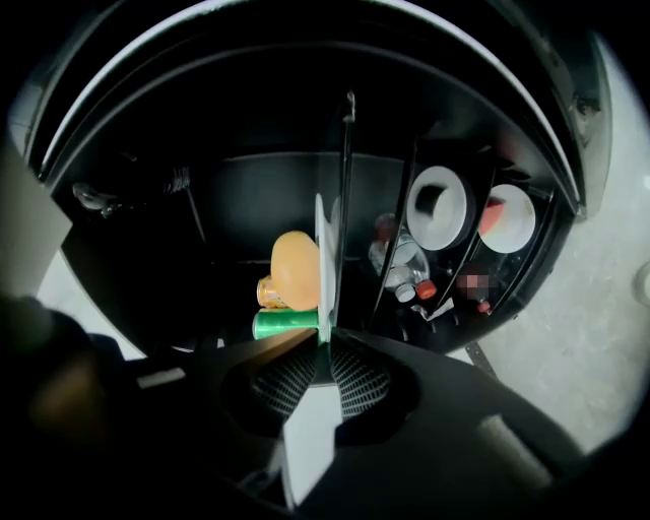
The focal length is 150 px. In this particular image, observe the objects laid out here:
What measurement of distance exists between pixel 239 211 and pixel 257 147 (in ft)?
0.521

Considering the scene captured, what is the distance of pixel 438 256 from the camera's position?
0.256m

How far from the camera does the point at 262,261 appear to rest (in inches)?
16.76

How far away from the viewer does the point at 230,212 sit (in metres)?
0.346

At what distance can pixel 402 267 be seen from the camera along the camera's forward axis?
318 mm

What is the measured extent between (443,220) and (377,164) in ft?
0.667

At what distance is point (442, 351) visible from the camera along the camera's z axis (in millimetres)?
219

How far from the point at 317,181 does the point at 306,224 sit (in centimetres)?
11.0

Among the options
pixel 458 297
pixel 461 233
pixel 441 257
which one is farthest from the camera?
pixel 458 297

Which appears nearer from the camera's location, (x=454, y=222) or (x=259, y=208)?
(x=454, y=222)

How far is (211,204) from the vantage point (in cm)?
32.8

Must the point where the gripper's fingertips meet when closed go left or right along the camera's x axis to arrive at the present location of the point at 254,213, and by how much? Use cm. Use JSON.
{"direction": "left", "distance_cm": 16.9}

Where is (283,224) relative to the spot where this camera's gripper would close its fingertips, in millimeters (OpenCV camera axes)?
(-98, -134, 270)

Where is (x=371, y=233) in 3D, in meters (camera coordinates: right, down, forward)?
(0.127, -0.065, 0.411)

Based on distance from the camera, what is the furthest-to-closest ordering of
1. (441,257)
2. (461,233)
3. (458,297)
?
(458,297), (441,257), (461,233)

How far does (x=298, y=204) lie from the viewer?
35.5cm

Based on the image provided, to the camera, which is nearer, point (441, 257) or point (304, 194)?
point (441, 257)

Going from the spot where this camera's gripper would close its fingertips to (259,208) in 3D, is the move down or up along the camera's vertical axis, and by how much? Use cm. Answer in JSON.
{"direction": "up", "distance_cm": 17.1}

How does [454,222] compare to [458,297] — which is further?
[458,297]

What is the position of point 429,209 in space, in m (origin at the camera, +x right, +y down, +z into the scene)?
(0.186, -0.084, 0.239)

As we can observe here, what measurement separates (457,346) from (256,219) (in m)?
0.533

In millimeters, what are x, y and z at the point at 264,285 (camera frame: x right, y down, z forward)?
(-106, 51, 255)

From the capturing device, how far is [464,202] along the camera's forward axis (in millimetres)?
172

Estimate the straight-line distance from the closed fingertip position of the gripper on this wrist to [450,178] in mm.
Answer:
284

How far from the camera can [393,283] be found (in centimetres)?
32.7

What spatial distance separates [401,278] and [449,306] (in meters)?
0.128

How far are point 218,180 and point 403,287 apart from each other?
491 mm
